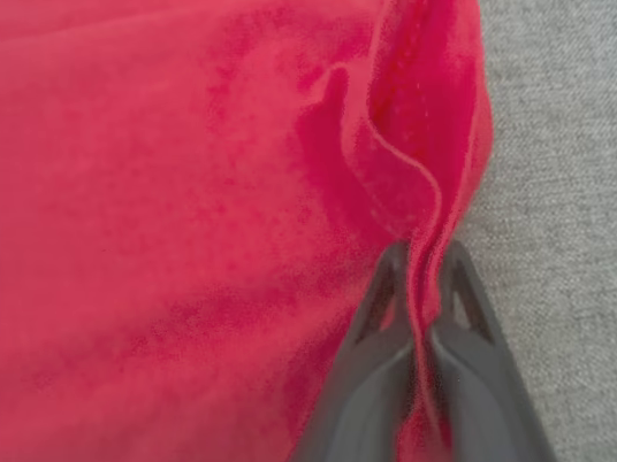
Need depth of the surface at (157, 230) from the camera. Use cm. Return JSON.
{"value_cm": 12.0}
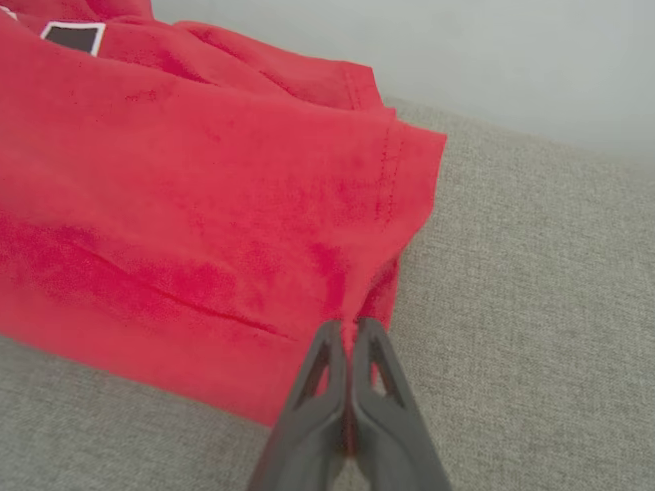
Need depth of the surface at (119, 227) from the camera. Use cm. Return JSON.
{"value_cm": 16.6}
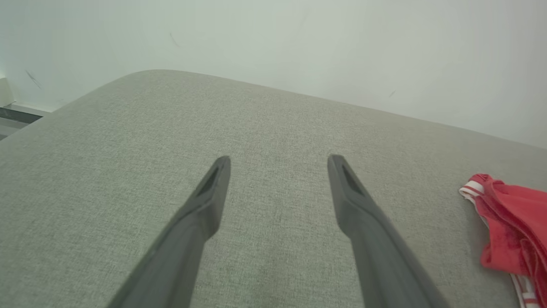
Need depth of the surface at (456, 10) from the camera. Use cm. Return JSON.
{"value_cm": 52.1}
